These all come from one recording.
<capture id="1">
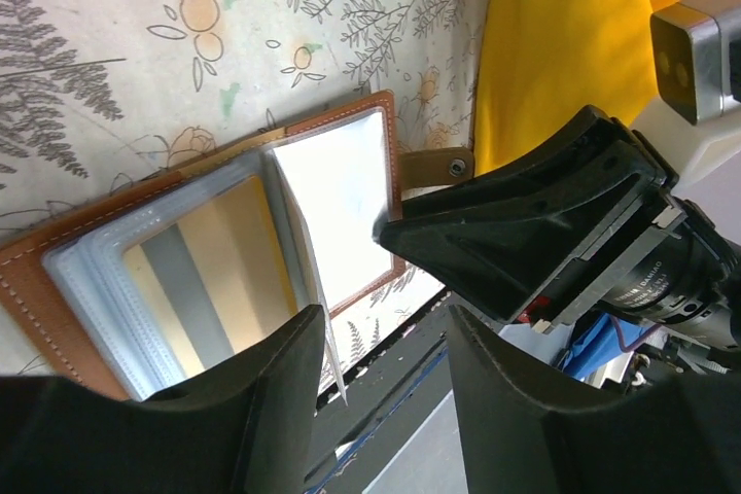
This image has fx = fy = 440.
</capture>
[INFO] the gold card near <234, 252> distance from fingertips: 6.4 centimeters
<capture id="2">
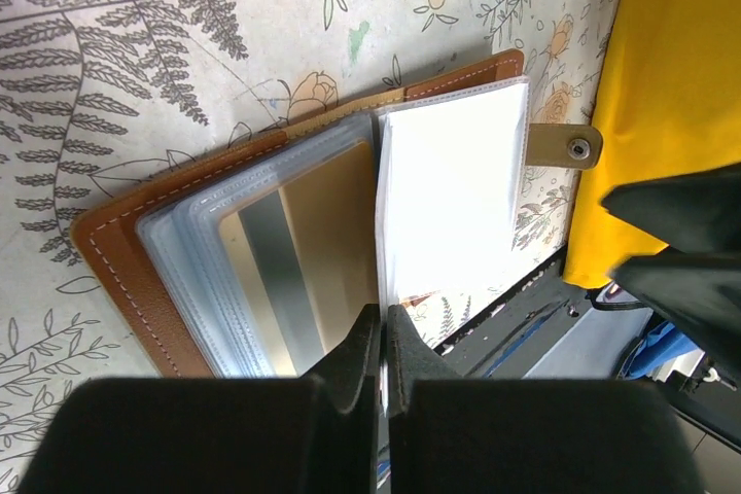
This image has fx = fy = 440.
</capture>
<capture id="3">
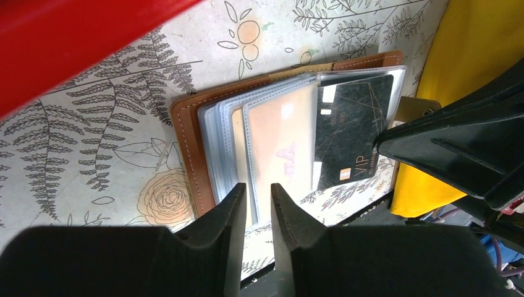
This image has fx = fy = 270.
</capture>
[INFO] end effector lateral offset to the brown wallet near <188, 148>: 3.6 centimeters to the left
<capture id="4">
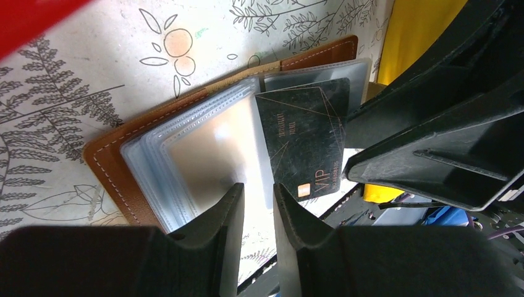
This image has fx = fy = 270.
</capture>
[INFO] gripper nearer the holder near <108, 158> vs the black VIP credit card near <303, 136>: The black VIP credit card
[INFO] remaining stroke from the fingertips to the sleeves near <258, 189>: 0.8 centimeters
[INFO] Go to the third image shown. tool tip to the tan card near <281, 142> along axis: 2.5 centimeters
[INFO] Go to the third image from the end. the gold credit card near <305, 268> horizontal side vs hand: Left
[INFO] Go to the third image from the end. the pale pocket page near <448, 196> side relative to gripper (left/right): Right
